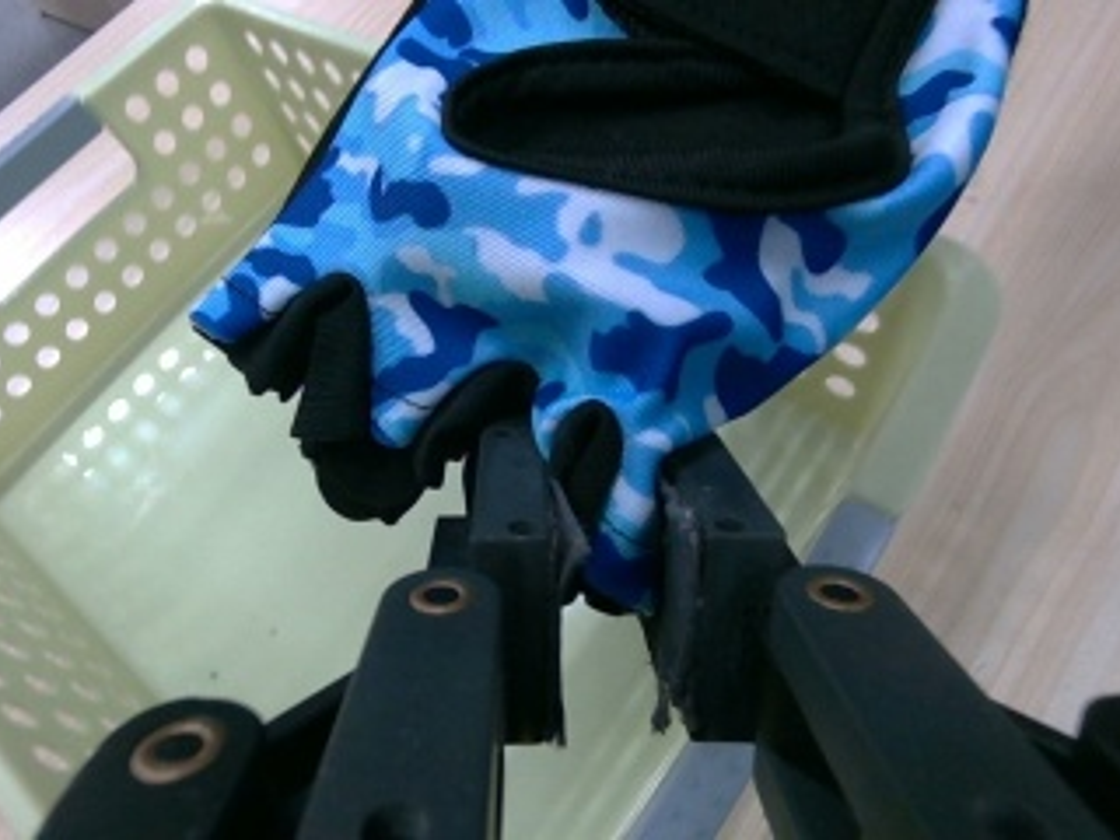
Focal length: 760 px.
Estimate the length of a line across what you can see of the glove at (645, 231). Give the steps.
Actual size ≈ 6.8 cm
Opposite edges: (389, 46), (817, 356)
Apparent size = √((817 − 389)² + (356 − 46)²) = 528 px
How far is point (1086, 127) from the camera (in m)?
0.276
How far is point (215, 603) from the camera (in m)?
0.251
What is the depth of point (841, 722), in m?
0.056
